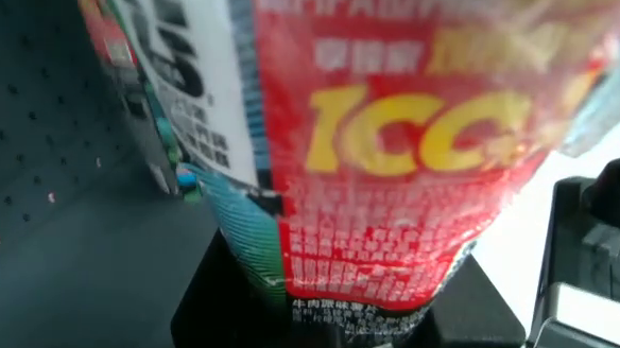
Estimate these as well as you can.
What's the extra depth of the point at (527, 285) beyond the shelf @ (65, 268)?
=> 14.5 cm
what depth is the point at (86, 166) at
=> 31.8 cm
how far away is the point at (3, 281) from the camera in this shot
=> 26.4 cm
